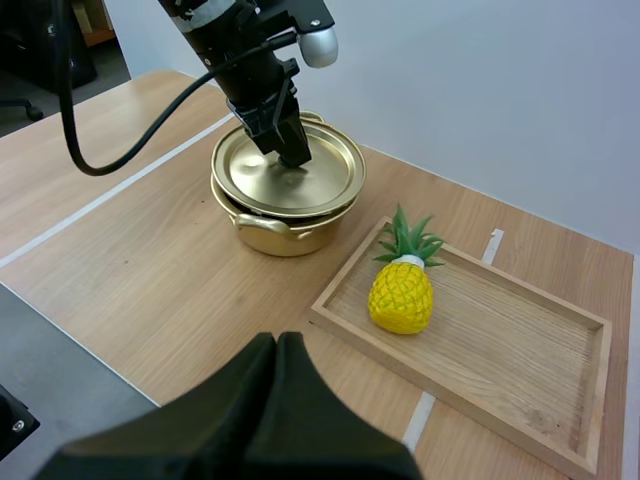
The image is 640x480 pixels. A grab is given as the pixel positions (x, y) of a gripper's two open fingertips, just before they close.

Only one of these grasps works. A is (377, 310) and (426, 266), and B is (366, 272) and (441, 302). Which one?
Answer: B

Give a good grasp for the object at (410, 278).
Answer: [[360, 260], [441, 294]]

